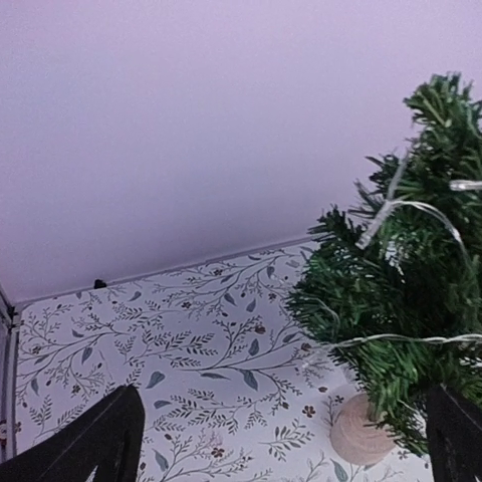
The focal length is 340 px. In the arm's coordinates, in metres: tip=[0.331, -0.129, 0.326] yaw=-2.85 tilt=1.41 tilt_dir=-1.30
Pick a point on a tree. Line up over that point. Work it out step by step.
Tree: at (412, 285)
Where the gripper would land: below the picture
Offset right in the picture ≈ 0.081 m
Offset up in the picture ≈ 0.098 m
Picture right, in the arm's axes = (cos(yaw), sin(yaw)) = (cos(-2.85), sin(-2.85)) = (-0.958, -0.287)
Picture up, in the arm's axes = (-sin(yaw), cos(yaw)) = (0.287, -0.958)
Move = offset right · picture right + offset up · picture up = 0.081 · (-0.958, -0.287) + 0.098 · (0.287, -0.958) = (-0.049, -0.117) m
Goal = tip + move = (0.331, -0.129) + (-0.049, -0.117) = (0.282, -0.246) m
Length of the move = √((-0.049)² + (-0.117)²) = 0.127 m
Lined up already (within 0.02 m)? 0.127 ≥ 0.02, so no
